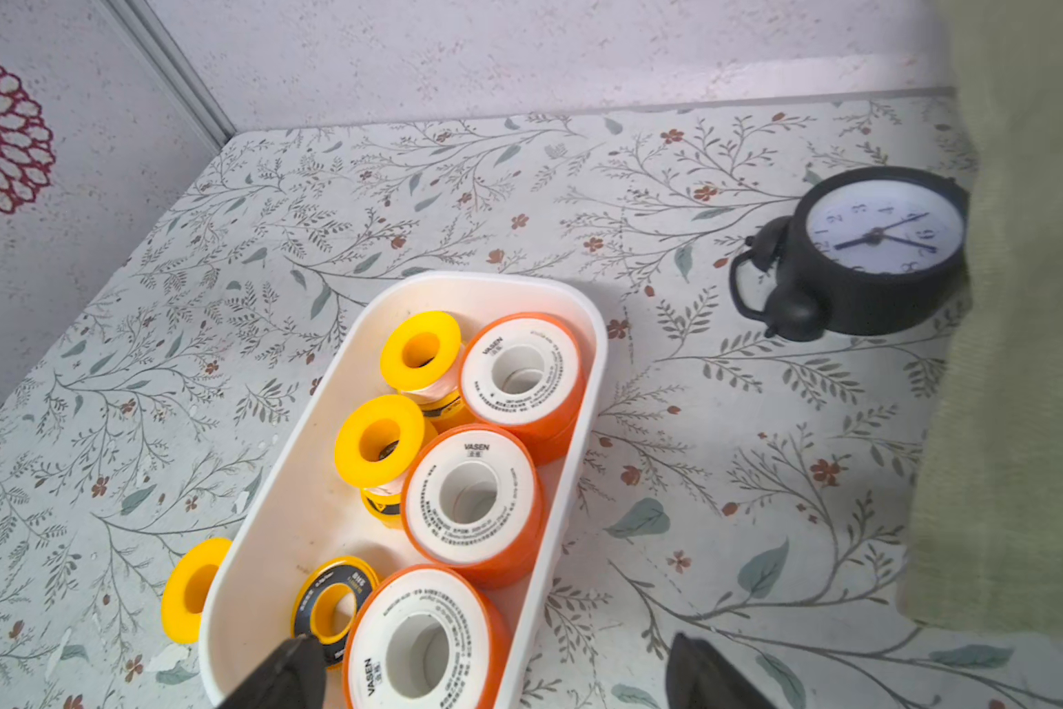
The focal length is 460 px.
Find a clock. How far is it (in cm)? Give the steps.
Pixel: (864, 253)
Endpoints: (843, 173), (856, 334)
Apparent size = sqrt((856 - 843)^2 + (334 - 173)^2) = 162 px
Physical size ≈ 9.2 cm
Distance = focal length * physical size / apparent size = 460 * 9.2 / 162 = 26.1 cm
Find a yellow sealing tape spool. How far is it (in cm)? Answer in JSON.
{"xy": [198, 566], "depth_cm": 29.5}
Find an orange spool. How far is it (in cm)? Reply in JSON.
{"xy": [427, 615], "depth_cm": 21.3}
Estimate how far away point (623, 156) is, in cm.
40.6
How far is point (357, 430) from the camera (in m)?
0.284
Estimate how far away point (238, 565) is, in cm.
24.2
